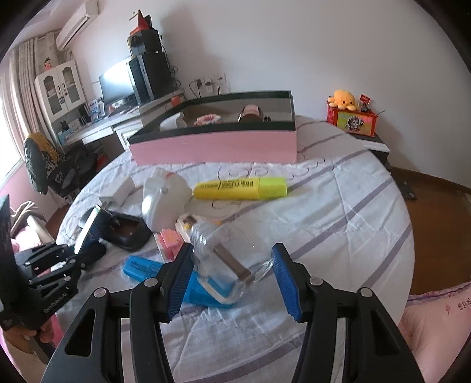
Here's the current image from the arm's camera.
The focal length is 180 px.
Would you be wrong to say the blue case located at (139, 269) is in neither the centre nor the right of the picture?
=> no
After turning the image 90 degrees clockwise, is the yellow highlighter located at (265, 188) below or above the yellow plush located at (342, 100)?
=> above
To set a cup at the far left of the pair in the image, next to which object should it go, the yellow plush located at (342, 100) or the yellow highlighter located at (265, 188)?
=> the yellow highlighter
